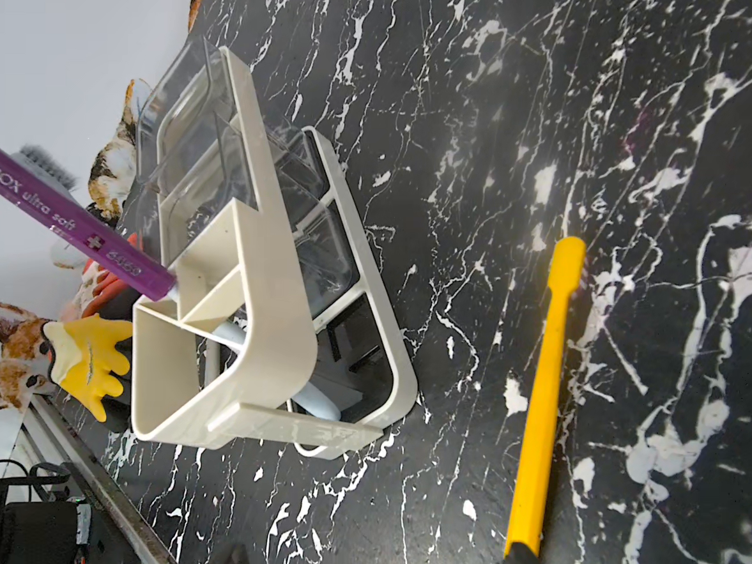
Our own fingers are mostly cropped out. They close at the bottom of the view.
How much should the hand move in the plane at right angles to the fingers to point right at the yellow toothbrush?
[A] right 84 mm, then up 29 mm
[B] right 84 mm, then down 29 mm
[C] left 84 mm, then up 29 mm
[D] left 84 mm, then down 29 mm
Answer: A
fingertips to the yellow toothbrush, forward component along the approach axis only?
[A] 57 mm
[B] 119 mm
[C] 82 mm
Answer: B
